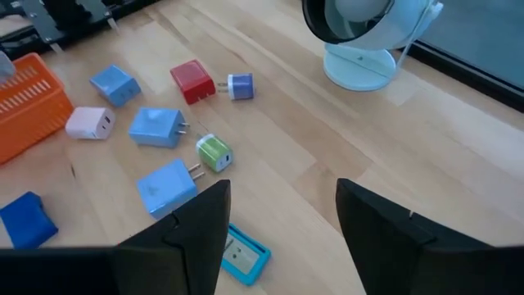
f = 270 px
If the pale blue block at [155, 127] were pushed to the right in the image, would it end up nearer the photo's centre?
yes

Sliding the orange tray at [35, 103] straight sideways out of the frame, which way is the shorter trip, right or left?
left

